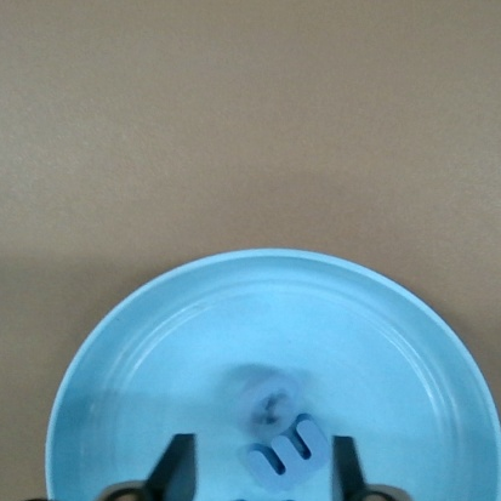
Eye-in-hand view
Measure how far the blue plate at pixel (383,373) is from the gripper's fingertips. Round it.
About 8 centimeters.
